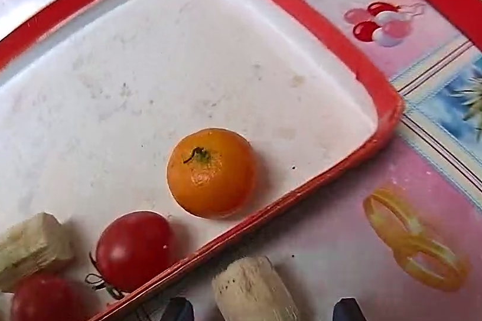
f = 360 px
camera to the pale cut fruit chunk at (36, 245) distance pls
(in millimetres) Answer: about 127 millimetres
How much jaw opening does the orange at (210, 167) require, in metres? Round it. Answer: about 0.03 metres
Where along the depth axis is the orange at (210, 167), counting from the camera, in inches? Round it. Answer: about 5 inches
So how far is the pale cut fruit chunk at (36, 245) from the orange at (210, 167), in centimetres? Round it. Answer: about 8 centimetres
